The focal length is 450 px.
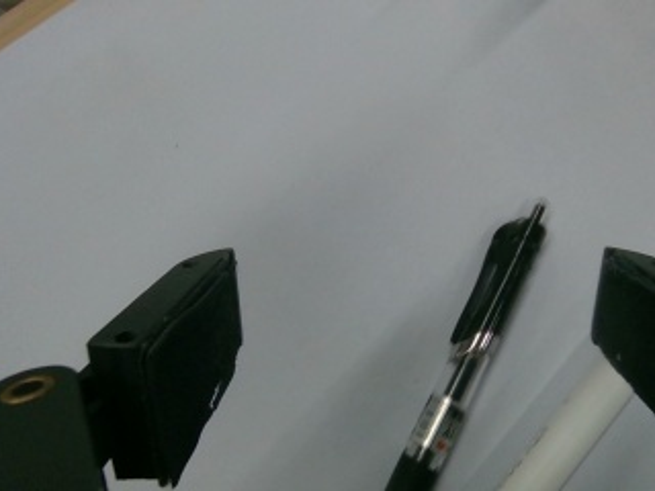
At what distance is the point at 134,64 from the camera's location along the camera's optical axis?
267mm

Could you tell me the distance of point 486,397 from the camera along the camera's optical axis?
5.36 inches

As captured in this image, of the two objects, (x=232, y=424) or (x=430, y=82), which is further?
(x=430, y=82)

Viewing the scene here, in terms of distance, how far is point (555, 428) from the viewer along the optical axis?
0.126 m

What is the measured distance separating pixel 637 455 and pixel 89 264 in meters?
0.219

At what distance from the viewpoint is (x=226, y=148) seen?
0.709ft

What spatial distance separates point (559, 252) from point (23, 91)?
310 mm

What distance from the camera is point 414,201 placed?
0.573ft

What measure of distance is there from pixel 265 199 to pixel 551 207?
116 millimetres

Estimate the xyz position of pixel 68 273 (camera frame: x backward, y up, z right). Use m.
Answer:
(-0.208, -0.012, -0.114)

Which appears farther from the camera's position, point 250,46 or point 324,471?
point 250,46

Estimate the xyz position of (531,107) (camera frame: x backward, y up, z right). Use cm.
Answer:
(-17.9, 5.8, 8.6)

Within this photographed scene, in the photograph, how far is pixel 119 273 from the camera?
0.656 ft

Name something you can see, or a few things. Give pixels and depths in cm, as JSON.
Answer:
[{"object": "white marker-like stick", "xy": [568, 434], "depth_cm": 12.4}, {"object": "black pen", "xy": [477, 338], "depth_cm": 13.7}]

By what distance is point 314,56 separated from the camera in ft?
0.752

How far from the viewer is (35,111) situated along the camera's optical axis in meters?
0.271

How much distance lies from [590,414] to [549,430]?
0.013 m
